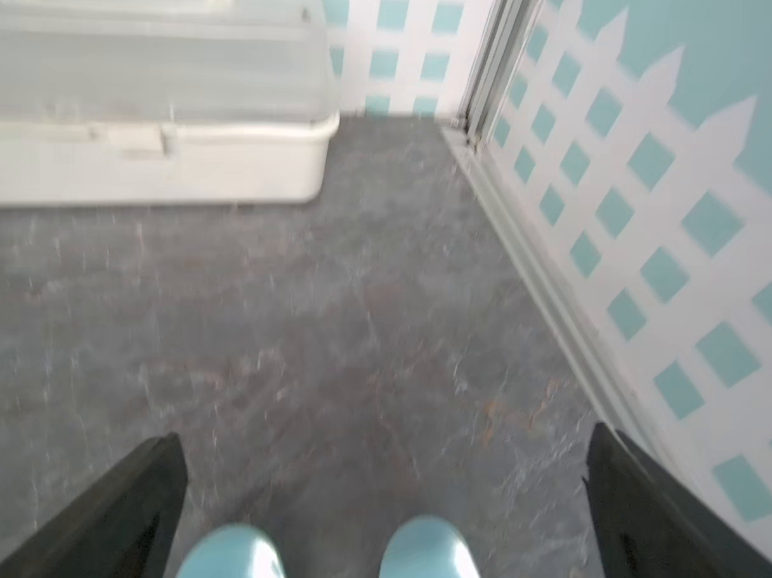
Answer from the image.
| sideways and up-down TCP shift to the storage box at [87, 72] | 176 mm left, 52 mm up |
| forward gripper travel left to the storage box | 203 mm |
